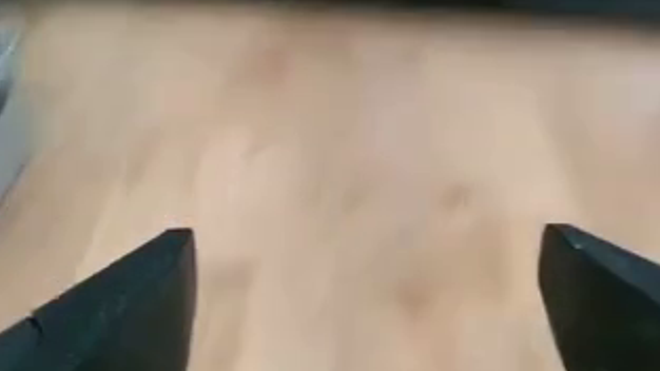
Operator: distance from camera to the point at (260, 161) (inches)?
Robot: 17.4 in.
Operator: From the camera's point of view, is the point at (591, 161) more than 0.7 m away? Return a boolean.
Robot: False
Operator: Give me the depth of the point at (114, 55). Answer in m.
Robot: 0.519 m.
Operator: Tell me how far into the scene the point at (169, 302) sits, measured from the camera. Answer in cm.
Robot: 9.0 cm.
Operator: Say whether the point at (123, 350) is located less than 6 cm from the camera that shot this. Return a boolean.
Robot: False
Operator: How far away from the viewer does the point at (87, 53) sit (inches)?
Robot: 20.5 in.
